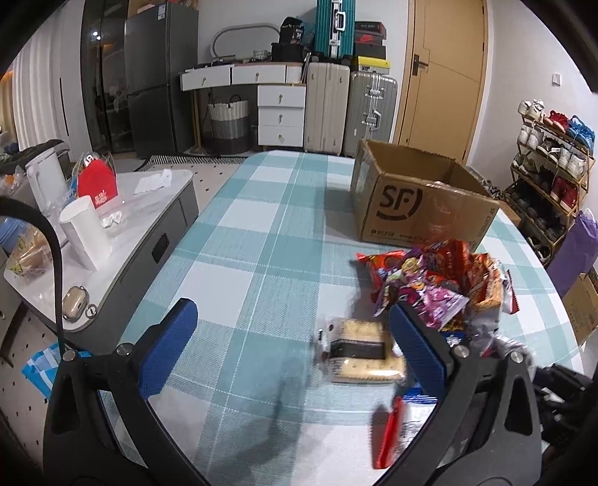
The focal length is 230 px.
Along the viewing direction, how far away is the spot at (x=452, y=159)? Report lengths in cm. Depth: 40.2 cm.
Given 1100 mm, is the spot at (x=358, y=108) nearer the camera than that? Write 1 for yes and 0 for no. 0
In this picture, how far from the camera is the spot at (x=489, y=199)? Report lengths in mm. 267 mm from the camera.
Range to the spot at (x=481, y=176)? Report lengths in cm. 208.6 cm, roughly.
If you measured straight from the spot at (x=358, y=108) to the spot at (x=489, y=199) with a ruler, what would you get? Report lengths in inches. It comes to 68.9 in.
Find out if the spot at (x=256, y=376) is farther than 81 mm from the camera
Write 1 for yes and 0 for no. 1
